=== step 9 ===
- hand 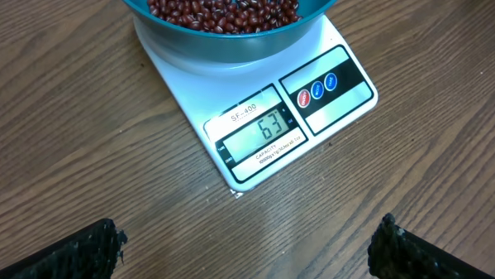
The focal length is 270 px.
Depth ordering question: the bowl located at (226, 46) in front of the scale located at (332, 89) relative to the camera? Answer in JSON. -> {"result": true}
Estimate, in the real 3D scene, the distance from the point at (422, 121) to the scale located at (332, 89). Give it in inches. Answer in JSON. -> {"result_in": 4}
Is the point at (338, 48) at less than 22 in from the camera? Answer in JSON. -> {"result": true}
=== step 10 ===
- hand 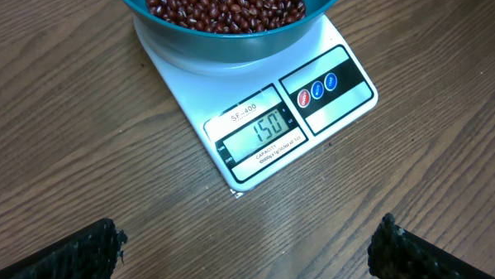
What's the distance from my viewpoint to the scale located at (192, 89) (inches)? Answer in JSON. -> {"result_in": 9}
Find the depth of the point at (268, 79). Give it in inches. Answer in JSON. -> {"result_in": 9}
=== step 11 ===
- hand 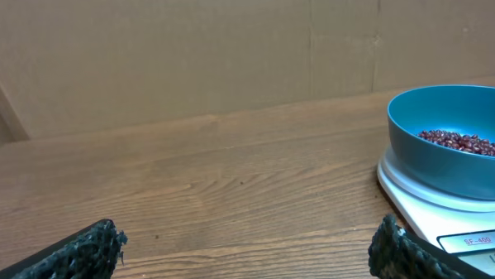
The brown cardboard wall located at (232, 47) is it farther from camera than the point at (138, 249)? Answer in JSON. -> {"result": true}
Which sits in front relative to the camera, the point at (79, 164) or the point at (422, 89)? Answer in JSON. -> {"result": "point at (422, 89)"}
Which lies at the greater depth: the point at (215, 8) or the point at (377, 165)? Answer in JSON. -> {"result": "point at (215, 8)"}
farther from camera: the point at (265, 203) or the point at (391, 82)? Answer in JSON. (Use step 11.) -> {"result": "point at (391, 82)"}
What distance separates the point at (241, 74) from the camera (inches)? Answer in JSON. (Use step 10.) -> {"result_in": 9}
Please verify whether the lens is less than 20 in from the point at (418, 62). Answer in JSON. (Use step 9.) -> {"result": true}
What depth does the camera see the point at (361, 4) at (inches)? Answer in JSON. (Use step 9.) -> {"result_in": 11}
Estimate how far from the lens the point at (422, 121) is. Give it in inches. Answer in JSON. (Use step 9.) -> {"result_in": 10}
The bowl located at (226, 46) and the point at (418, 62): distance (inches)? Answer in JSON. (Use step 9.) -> {"result_in": 8}
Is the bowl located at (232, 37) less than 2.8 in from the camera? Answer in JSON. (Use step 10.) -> {"result": false}
